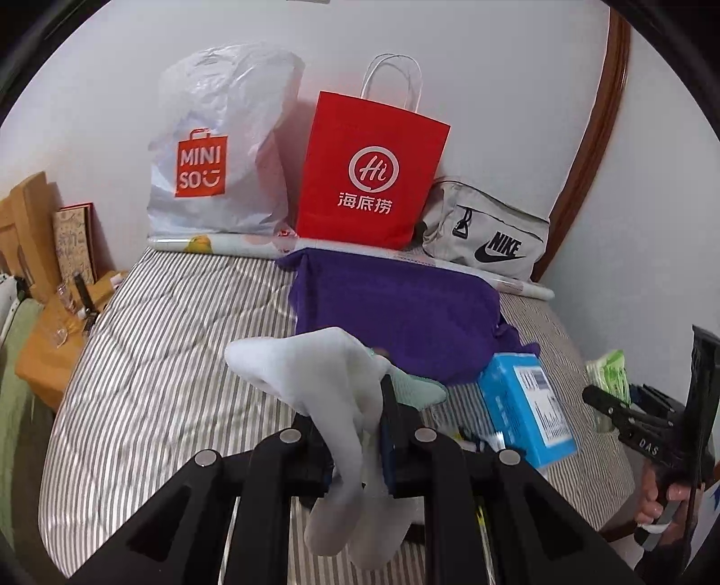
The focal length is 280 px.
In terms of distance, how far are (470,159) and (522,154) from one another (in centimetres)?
16.0

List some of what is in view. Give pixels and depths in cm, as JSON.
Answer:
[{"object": "white glove", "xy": [315, 374], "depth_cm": 9.4}, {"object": "purple cloth", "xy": [395, 306], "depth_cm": 41.6}, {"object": "striped bed", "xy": [157, 360], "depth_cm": 25.5}]

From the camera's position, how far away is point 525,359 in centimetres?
32.0

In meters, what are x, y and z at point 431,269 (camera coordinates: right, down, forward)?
(0.133, -0.075, 0.469)

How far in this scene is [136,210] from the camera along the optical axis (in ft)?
1.519

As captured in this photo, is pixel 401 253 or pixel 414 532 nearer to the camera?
pixel 414 532

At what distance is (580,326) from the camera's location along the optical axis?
591 mm

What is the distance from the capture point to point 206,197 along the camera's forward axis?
0.340 meters

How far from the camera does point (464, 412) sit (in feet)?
1.025

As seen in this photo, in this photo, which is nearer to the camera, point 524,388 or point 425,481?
point 425,481

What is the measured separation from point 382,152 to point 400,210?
11.7cm

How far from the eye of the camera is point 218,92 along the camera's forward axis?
0.853 feet

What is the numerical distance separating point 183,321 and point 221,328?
5.5 cm

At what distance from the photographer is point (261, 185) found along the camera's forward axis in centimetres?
36.8

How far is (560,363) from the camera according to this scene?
43.6cm

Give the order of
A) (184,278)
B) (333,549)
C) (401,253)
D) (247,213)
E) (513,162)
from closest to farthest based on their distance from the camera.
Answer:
(333,549), (184,278), (247,213), (401,253), (513,162)

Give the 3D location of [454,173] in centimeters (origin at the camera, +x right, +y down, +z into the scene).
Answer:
(23.0, -32.2, 55.4)

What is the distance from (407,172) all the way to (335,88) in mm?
224
